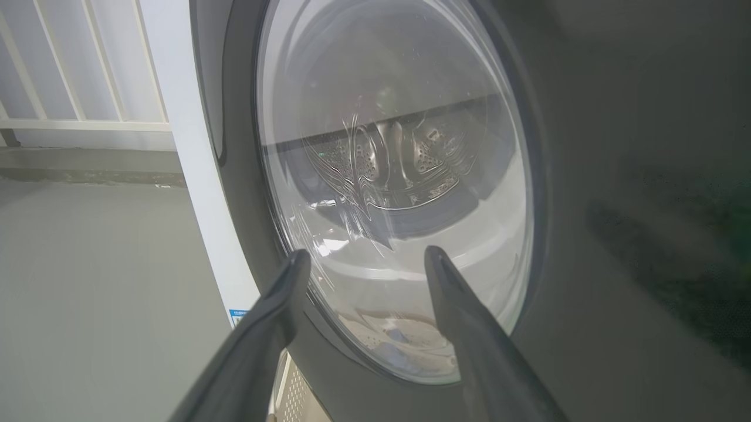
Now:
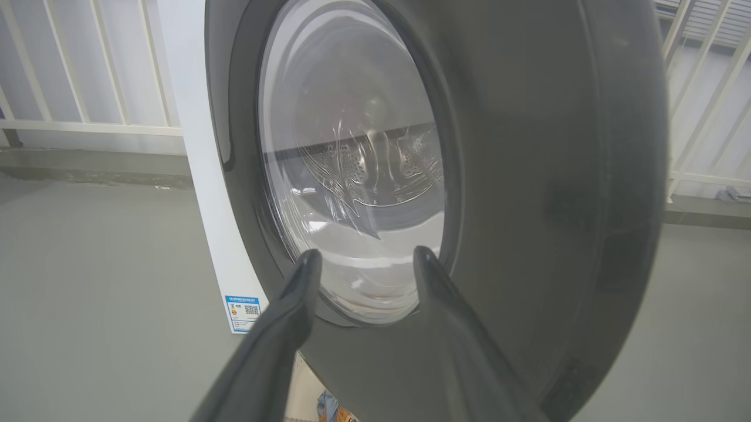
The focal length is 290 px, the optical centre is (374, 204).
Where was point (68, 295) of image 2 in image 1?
[65, 305]
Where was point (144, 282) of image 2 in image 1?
[143, 290]
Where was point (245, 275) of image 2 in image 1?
[245, 285]
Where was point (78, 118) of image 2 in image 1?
[74, 116]
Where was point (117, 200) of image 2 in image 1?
[116, 200]
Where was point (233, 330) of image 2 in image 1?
hidden
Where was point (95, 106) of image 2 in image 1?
[90, 103]
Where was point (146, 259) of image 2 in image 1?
[147, 264]
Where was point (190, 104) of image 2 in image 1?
[177, 101]
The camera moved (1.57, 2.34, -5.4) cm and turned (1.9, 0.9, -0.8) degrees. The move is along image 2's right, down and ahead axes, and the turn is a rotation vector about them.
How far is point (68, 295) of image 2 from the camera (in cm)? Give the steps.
In image 1: (65, 305)
Lens distortion: too large to triangulate
Depth by eye ≈ 66.6 cm
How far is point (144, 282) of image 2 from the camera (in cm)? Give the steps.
In image 1: (143, 290)
Lens distortion: small
Without the rotation = (143, 290) rotated by (-1.9, -0.9, 0.8) degrees = (132, 298)
Shift in y = 298 - 282 = 16 px
Pixels from centre = 298 - 204 = 94 px
Depth = (focal length * move down - pixels from centre * move ahead) / shift = (290 * 2.34 - 94 * (-5.4)) / 16 = (678.6 - (-507.6)) / 16 = 1186.2 / 16 = 74.1 cm
